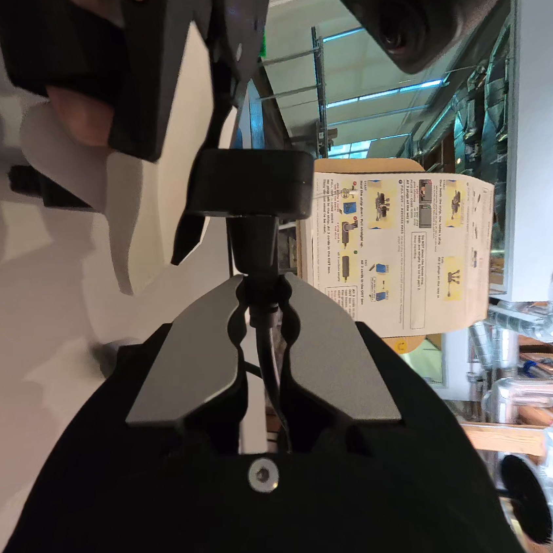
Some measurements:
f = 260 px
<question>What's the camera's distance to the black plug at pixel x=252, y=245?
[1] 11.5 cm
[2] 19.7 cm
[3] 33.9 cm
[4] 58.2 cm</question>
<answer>[1] 11.5 cm</answer>
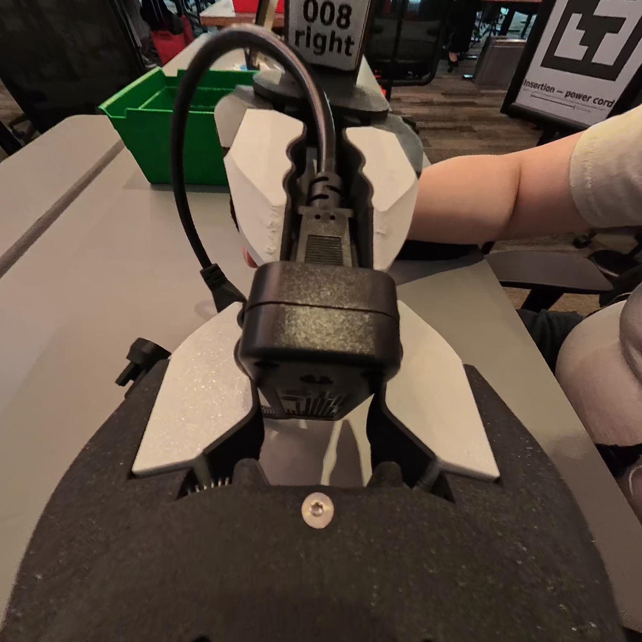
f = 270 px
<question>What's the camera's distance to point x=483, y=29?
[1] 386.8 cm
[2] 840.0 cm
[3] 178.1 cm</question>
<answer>[1] 386.8 cm</answer>
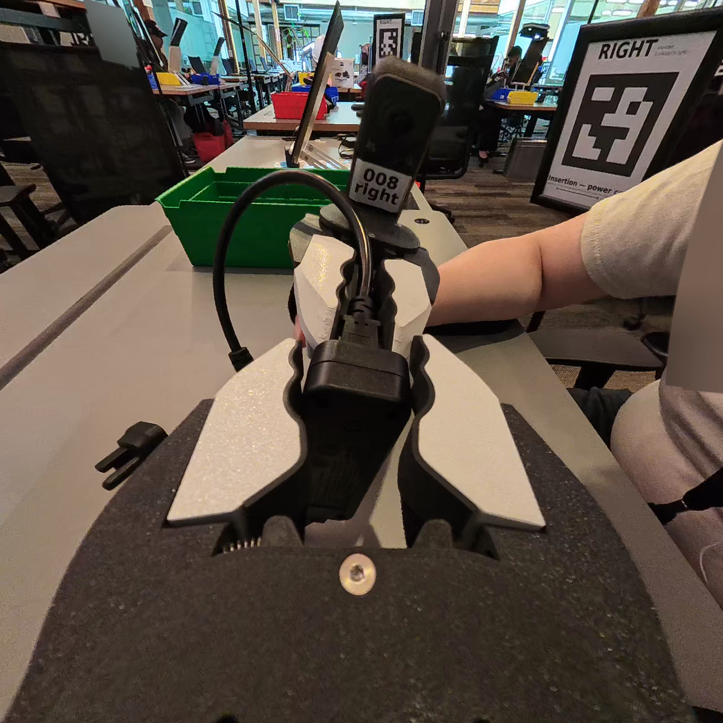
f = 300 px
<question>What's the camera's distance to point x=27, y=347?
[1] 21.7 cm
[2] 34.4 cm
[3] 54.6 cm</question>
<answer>[2] 34.4 cm</answer>
